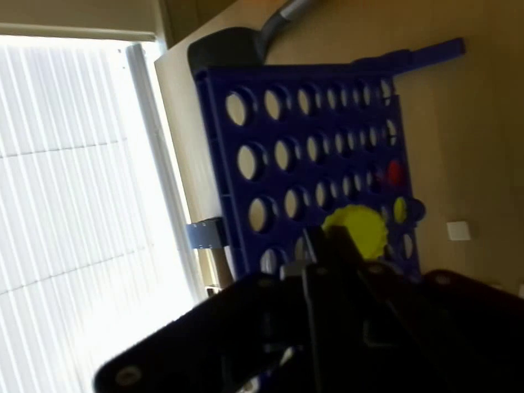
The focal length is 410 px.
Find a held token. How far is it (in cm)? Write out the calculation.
Position in the image: (365, 229)
Edge pixels: (335, 210), (385, 246)
Span in pixels = √((385 - 335)² + (246 - 210)²) = 62 px
Real span ≈ 2.6 cm
Distance from the camera = focal length × real span / span in pixels = 410 × 2.6 / 62 = 17.2 cm
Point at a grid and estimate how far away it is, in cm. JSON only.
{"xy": [263, 132], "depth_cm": 26.2}
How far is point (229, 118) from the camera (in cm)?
24.7
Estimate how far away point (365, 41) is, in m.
0.43
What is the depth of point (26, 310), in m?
0.64
